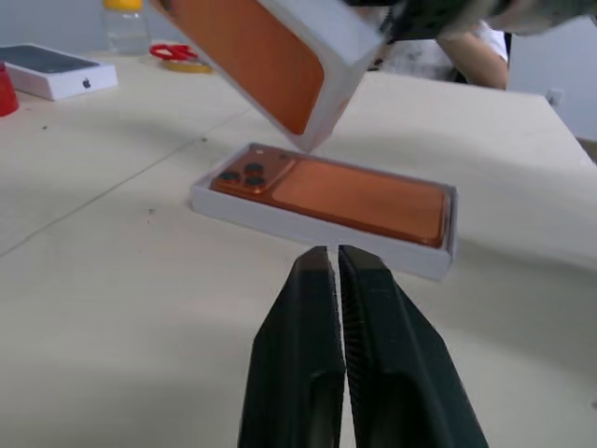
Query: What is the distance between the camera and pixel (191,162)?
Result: 32.3 cm.
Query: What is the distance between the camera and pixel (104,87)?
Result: 48.4 cm.
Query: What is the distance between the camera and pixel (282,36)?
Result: 18.8 cm.
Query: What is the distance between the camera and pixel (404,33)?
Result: 20.8 cm.
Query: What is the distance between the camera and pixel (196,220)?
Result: 25.4 cm.
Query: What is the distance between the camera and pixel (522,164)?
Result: 37.9 cm.
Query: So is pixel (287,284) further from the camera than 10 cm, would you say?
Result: No.
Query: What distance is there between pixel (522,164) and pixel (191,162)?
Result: 33.3 cm.
